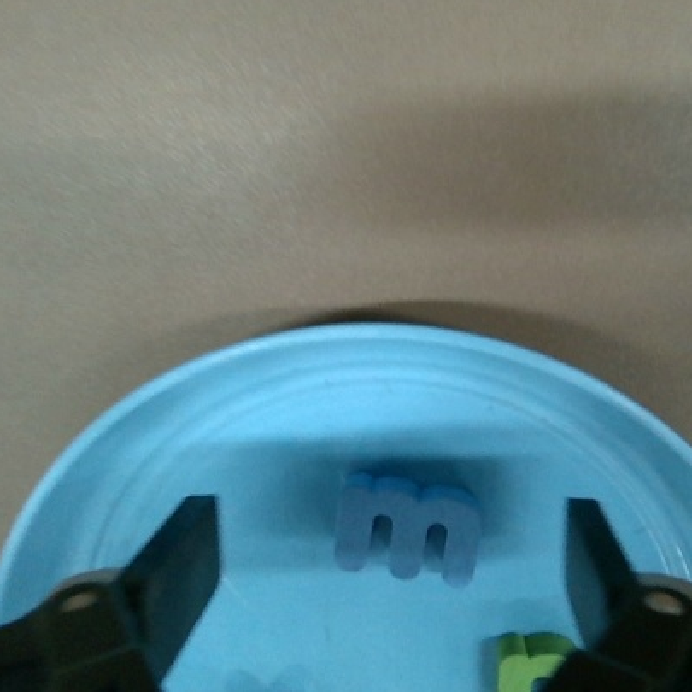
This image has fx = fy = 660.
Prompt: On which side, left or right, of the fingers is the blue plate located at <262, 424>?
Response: Left.

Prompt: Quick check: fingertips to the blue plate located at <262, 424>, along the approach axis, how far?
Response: 0.006 meters.

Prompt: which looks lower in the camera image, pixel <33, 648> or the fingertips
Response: Pixel <33, 648>.

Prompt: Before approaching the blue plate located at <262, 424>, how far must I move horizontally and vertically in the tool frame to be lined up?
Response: 0.033 meters left; 0.028 meters up.

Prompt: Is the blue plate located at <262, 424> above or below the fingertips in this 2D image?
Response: Above.

